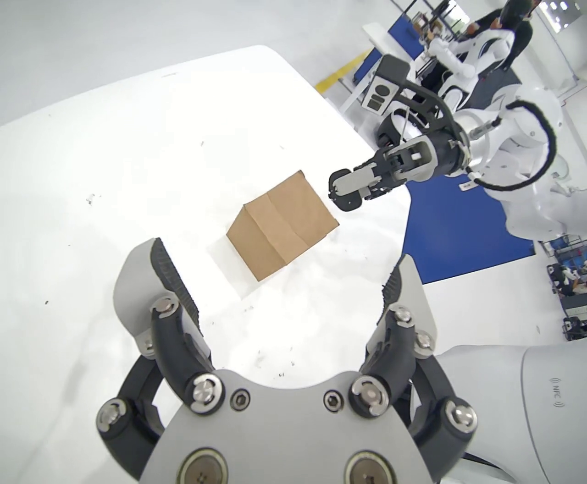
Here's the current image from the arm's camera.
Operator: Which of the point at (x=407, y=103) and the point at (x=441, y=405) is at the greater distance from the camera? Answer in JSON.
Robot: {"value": "point at (x=407, y=103)"}
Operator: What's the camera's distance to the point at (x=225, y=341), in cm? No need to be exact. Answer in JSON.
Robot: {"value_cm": 25}
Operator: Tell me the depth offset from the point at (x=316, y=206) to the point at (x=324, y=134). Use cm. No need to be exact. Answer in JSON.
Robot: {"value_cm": 27}
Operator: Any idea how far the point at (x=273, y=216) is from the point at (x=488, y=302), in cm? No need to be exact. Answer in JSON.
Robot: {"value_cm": 348}
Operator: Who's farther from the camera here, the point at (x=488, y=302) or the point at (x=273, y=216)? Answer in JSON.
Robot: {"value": "point at (x=488, y=302)"}
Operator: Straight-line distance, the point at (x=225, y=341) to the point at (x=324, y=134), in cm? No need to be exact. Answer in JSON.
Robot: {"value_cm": 51}
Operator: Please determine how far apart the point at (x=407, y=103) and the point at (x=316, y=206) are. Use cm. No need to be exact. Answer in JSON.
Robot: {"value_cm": 18}
